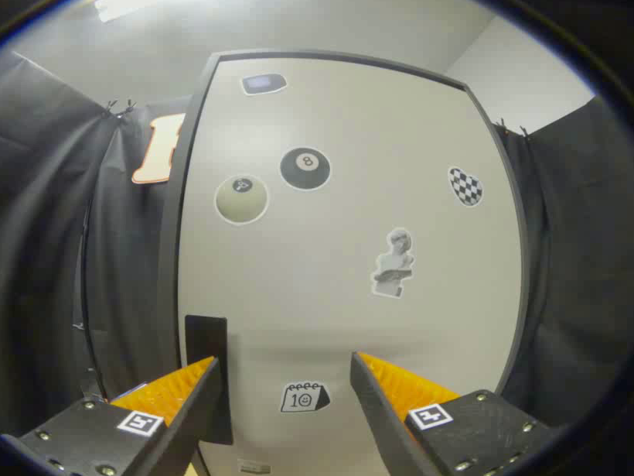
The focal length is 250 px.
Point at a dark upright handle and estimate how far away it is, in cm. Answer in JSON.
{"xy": [208, 337], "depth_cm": 15.9}
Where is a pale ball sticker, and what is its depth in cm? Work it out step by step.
Pixel: (242, 199)
Opposite edges: (215, 200), (267, 200)
Apparent size = 267 - 215 = 52 px
Physical size ≈ 3.8 cm
Depth = focal length · physical size / apparent size = 250 · 3.8 / 52 = 18.3 cm
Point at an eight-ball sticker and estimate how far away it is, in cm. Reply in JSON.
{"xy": [305, 169], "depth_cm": 18.0}
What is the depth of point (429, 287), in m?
0.176
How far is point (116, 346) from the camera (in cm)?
51.9
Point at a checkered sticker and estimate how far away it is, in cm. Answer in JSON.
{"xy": [465, 186], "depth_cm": 18.8}
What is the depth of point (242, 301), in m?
0.166
